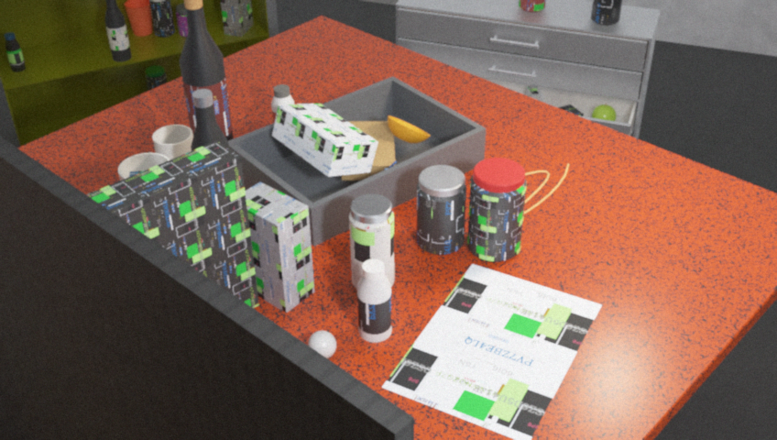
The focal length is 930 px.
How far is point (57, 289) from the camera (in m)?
0.995
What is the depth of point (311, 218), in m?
1.471
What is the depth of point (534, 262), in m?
1.465
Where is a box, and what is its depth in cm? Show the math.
Location: (279, 247)
Opposite edges: (275, 190), (290, 309)
Apparent size = √((290 - 275)² + (309 - 190)²) = 120 px
Physical size ≈ 17.9 cm
Distance from the camera = focal length × physical size / apparent size = 930 × 17.9 / 120 = 138.7 cm
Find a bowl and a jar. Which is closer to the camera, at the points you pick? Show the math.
Bowl: at (406, 131), depth ≈ 163.7 cm
Jar: at (496, 209), depth ≈ 140.0 cm
Depths: 140.0 < 163.7
Closer: jar
